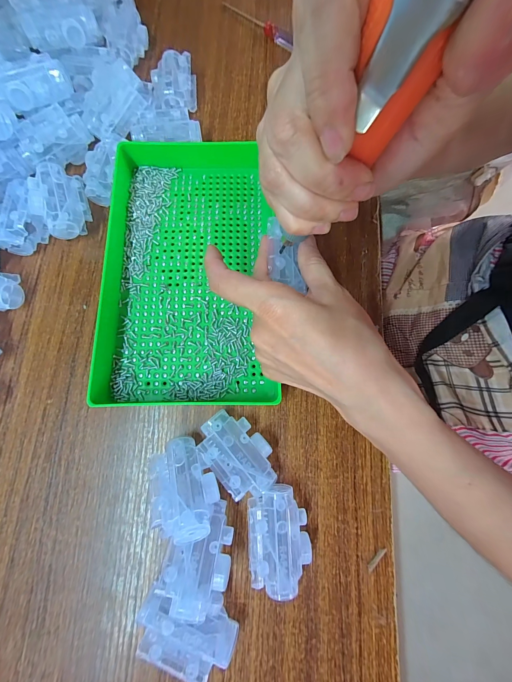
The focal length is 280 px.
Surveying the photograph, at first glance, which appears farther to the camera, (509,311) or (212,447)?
(509,311)

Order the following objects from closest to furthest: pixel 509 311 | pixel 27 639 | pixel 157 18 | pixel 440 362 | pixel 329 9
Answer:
pixel 329 9, pixel 27 639, pixel 509 311, pixel 440 362, pixel 157 18

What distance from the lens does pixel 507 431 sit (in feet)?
0.96

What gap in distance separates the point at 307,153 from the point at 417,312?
0.29m

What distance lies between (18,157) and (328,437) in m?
0.39

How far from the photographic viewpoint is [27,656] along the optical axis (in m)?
0.21

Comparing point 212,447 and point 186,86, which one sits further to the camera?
point 186,86

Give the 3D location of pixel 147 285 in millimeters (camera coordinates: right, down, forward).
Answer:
(-101, -51, 263)

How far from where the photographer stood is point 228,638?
19.4 cm

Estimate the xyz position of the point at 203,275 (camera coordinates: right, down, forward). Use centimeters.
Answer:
(-5.0, -6.2, 26.6)

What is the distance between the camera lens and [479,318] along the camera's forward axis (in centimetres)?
28.8

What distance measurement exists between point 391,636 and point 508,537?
0.409 ft

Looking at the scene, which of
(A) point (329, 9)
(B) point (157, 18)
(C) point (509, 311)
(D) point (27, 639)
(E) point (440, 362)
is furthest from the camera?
(B) point (157, 18)

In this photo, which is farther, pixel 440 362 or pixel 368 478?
pixel 440 362

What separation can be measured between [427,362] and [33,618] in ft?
1.43

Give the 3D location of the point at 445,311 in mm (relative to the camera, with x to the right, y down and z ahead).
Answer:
(212, -33, 315)

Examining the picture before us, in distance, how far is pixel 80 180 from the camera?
27.9 cm

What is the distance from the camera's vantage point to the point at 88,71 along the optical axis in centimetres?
30.3

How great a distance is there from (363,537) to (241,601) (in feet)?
0.35

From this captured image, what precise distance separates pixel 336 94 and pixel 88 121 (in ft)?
0.98

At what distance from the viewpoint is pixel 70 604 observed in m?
0.22

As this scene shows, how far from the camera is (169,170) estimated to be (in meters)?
0.29

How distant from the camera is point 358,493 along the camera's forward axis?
0.772 feet
